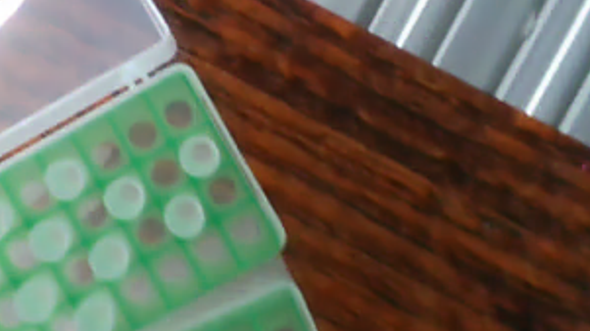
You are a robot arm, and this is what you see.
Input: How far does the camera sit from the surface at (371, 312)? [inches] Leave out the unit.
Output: 19.9
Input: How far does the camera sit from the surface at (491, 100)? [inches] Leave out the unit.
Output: 19.6
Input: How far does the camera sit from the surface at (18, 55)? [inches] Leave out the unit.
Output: 17.4
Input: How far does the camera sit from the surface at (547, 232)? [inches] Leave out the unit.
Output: 20.0
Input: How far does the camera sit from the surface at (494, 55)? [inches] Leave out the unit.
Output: 19.6
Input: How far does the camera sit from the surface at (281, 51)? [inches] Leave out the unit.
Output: 19.2
